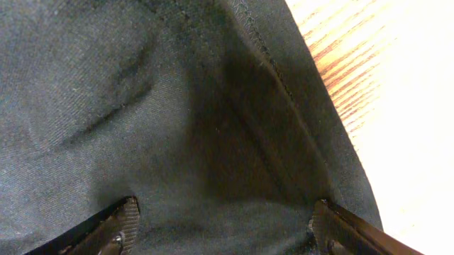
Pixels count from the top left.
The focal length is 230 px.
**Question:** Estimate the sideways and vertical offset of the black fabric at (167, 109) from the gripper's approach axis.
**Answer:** Left 2.1 cm, then up 4.1 cm

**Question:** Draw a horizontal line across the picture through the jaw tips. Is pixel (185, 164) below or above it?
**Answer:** Above

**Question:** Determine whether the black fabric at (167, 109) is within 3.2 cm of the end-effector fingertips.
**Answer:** No

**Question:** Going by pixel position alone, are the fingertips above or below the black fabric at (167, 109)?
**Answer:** Below

